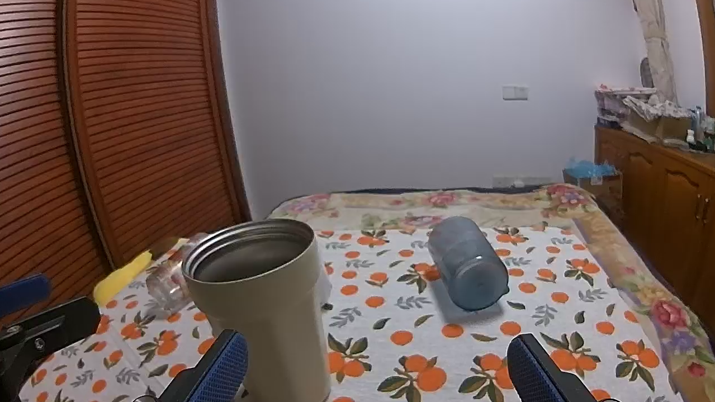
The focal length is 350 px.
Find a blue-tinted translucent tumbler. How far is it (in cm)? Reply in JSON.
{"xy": [468, 261], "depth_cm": 31.7}
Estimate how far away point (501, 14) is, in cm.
172.6
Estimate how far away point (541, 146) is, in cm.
204.4
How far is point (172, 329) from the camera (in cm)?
33.8
